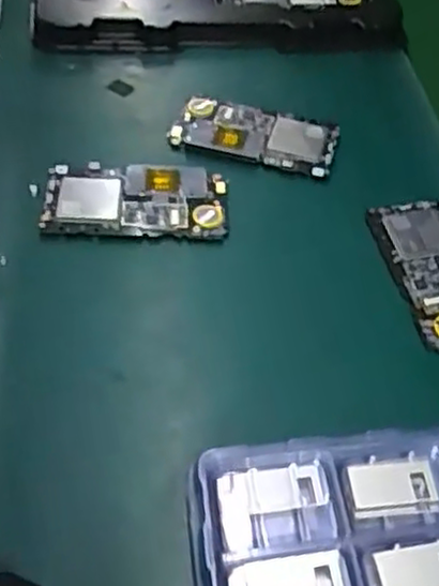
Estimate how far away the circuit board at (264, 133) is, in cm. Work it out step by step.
Edge pixels: (176, 120), (335, 155)
Physical size ≈ 12.6 cm
Size in the image = √((335 - 176)² + (155 - 120)²) = 163 px
Focal length ≈ 760 px
Depth = focal length × physical size / size in the image = 760 × 12.6 / 163 = 58.7 cm
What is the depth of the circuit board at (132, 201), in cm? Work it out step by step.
Edge pixels: (43, 196), (224, 204)
Physical size ≈ 12.6 cm
Size in the image = √((224 - 43)² + (204 - 196)²) = 181 px
Depth = focal length × physical size / size in the image = 760 × 12.6 / 181 = 52.9 cm
